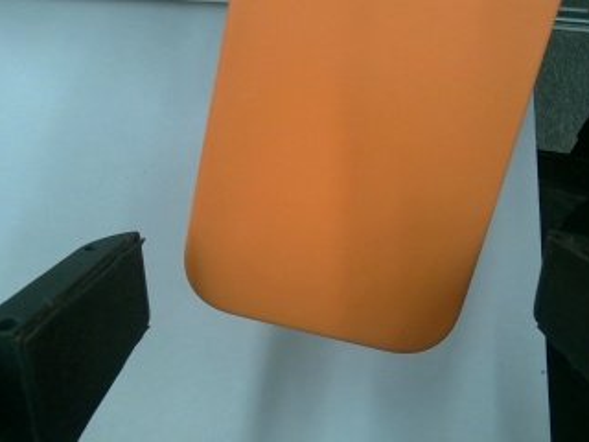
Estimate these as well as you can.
### Work out which of the spot at pixel 317,396 and the spot at pixel 138,196 is closer to the camera.
[a] the spot at pixel 138,196
[b] the spot at pixel 317,396
b

### What is the range offset of the spot at pixel 532,232 behind the spot at pixel 448,81?
[a] 20 millimetres
[b] 93 millimetres
[c] 43 millimetres
[d] 9 millimetres
b

### What depth would a depth sensor at the camera report for the spot at pixel 219,135?
[a] 99 millimetres
[b] 216 millimetres
[c] 21 millimetres
[d] 45 millimetres
a

### How far does the camera sit from the spot at pixel 299,188?
[a] 161 millimetres
[b] 99 millimetres
[c] 61 millimetres
[d] 261 millimetres
b

